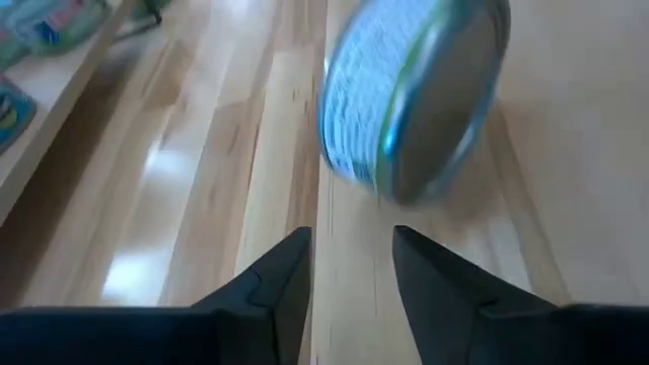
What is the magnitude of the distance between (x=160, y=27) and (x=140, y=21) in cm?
3.9

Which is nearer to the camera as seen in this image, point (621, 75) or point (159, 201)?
point (621, 75)

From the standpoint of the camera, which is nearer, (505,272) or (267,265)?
(267,265)

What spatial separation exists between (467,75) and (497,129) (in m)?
0.06

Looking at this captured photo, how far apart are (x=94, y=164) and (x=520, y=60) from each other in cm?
31.3

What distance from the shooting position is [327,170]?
7.26 inches

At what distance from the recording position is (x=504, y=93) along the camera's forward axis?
174 mm

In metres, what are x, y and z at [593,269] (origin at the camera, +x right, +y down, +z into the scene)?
(0.098, 0.031, 0.120)

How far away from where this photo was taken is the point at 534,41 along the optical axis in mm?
186

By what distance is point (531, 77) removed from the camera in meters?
0.17

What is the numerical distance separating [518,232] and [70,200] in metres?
0.30

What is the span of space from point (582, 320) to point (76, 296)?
245 millimetres

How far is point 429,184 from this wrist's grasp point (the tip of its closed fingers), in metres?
0.04

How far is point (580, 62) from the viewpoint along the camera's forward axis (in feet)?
0.55

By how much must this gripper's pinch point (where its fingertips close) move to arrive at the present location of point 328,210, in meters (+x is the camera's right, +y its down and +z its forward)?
(-0.009, -0.006, 0.061)

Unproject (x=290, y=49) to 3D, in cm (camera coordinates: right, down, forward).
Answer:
(-2.9, -10.9, 26.2)

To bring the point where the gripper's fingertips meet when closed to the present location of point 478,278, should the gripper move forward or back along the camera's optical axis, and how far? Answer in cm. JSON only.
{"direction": "back", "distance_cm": 4.1}

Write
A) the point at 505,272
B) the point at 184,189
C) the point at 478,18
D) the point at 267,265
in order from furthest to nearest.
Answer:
1. the point at 184,189
2. the point at 505,272
3. the point at 478,18
4. the point at 267,265

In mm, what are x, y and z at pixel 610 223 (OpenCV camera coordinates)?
(110, 14, 126)

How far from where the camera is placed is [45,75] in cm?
27.9

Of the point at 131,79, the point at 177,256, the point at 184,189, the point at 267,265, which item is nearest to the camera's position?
the point at 267,265

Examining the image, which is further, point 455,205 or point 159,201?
point 159,201

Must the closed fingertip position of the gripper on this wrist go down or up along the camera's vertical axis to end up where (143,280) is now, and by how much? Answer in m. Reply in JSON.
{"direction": "down", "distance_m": 0.035}

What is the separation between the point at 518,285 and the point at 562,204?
4.0cm

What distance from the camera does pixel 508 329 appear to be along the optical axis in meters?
0.05

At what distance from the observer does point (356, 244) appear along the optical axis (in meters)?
0.15

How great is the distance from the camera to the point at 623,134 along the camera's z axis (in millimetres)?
142
